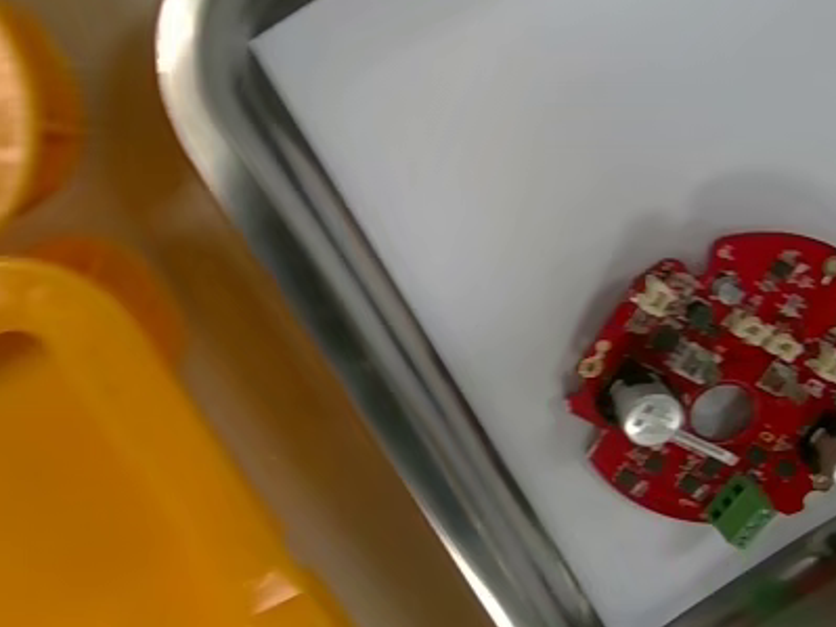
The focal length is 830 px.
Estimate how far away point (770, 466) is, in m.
0.239
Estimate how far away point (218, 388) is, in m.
0.225
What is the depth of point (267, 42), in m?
0.203
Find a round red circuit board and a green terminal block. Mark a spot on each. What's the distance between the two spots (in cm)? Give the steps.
Round red circuit board: pixel (797, 332), depth ≈ 22.3 cm
Green terminal block: pixel (742, 508), depth ≈ 23.3 cm
Difference in the image plane ≈ 5.1 cm
Depth difference = 23.3 − 22.3 = 1.0 cm
Distance = √(difference in the image plane² + depth difference²) = √(5.1² + 1.0²) = 5.2 cm
